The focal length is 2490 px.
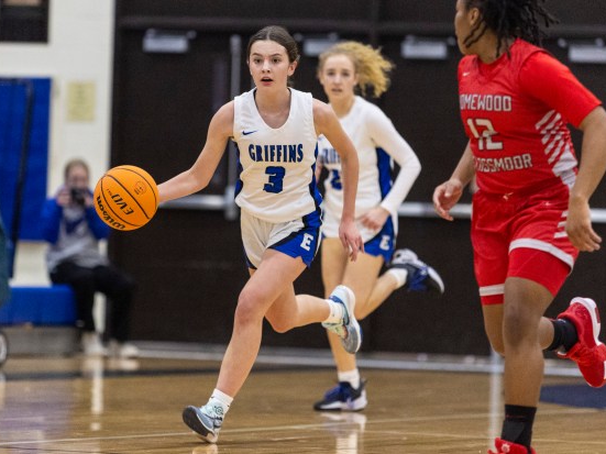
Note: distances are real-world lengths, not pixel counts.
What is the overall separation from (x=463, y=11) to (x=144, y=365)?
860 centimetres

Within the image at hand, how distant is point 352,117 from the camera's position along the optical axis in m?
11.8

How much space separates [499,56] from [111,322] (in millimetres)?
10015

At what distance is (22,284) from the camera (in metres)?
18.9

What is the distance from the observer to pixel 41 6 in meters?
19.0

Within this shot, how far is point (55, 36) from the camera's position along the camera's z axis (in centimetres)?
1902

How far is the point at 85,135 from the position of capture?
1897 centimetres

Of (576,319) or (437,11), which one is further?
(437,11)

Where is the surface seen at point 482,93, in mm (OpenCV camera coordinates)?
(552, -410, 7659)

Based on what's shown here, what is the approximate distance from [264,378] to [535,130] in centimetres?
713

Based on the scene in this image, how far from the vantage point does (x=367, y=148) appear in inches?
469

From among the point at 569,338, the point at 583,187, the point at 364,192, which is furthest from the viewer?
the point at 364,192

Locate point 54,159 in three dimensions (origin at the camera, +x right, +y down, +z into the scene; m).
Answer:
(-1.90, -0.51, 19.00)

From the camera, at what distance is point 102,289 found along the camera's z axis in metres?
17.4

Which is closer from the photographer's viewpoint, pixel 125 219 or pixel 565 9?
pixel 125 219

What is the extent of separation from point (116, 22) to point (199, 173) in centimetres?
1007

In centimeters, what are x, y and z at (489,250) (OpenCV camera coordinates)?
(59, 7, 789)

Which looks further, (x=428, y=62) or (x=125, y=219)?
(x=428, y=62)

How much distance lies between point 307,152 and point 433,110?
944cm

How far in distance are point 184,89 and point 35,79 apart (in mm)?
1132

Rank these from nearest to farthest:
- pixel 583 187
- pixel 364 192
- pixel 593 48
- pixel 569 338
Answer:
1. pixel 583 187
2. pixel 569 338
3. pixel 364 192
4. pixel 593 48

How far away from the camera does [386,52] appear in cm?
1863

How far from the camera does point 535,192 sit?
7663mm
